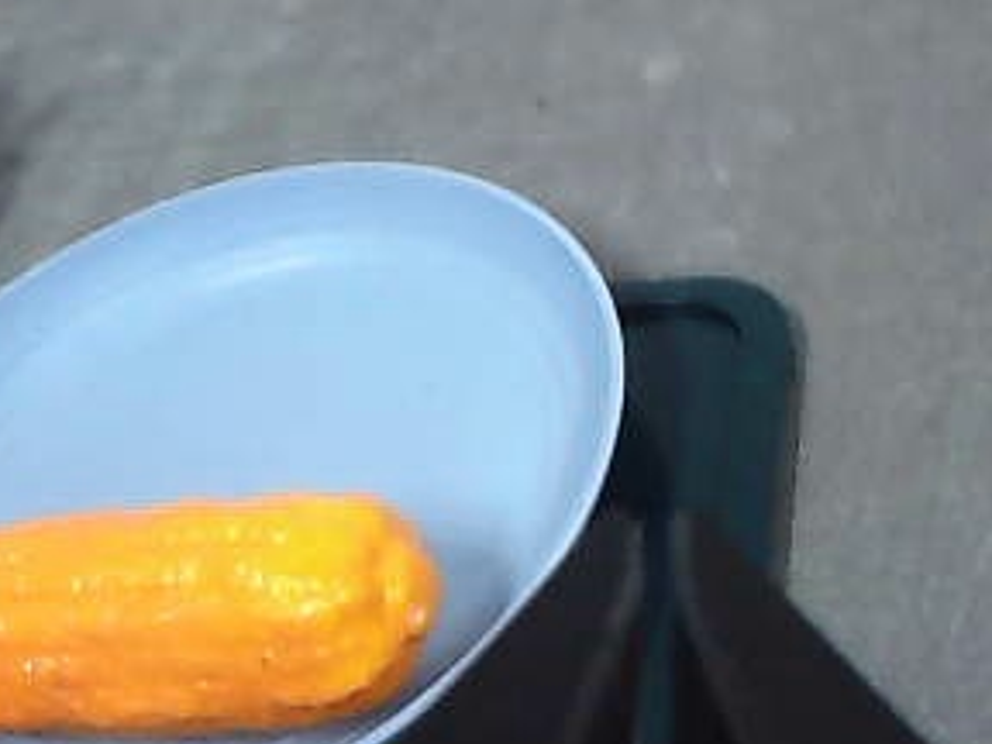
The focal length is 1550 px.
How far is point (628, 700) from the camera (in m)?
0.103
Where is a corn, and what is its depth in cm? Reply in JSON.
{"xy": [149, 614], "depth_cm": 30.3}
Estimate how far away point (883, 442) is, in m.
0.364
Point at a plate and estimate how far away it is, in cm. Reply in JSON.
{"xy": [273, 315], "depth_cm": 42.5}
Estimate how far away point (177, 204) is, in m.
0.436
